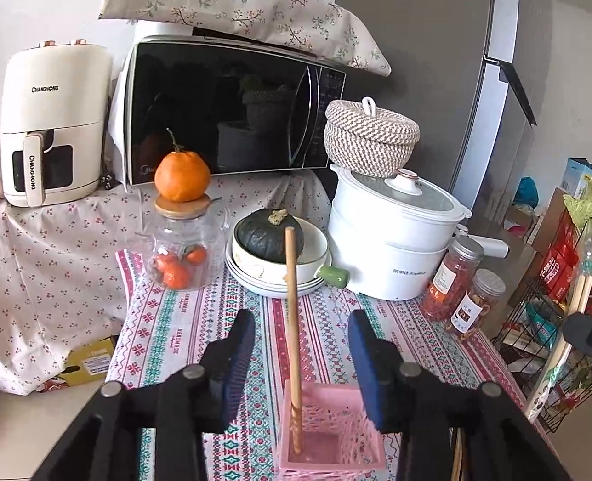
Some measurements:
- Point 129,376 is how far from the camera?
Options: 12.5 centimeters | 25.7 centimeters | 52.7 centimeters | 6.1 centimeters
- 25.7 centimeters
- Can you estimate how far point 368,444 is from point 483,178?
Options: 59.7 centimeters | 87.9 centimeters | 129.4 centimeters
- 59.7 centimeters
- Point 145,149 or point 368,444, which one's closer?
Options: point 368,444 | point 145,149
- point 368,444
- From the camera, how far is point 316,238?
Options: 46.7 centimeters | 24.1 centimeters
- 46.7 centimeters
- Which of point 483,178 and point 165,204 is at the greater distance from the camera?
Options: point 483,178 | point 165,204
- point 483,178
- What's the distance from my viewpoint to point 479,224?
Options: 126.3 centimeters | 39.5 centimeters | 70.7 centimeters
- 70.7 centimeters
